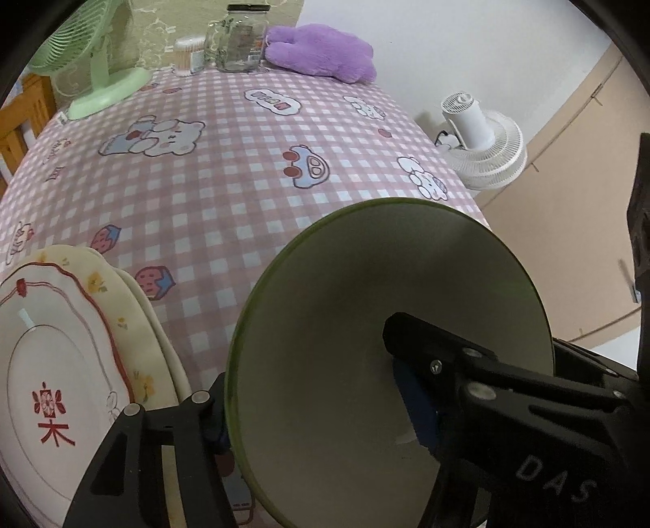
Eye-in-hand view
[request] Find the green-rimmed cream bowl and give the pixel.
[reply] x=345, y=324
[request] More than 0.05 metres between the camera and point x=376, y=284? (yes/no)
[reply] Yes
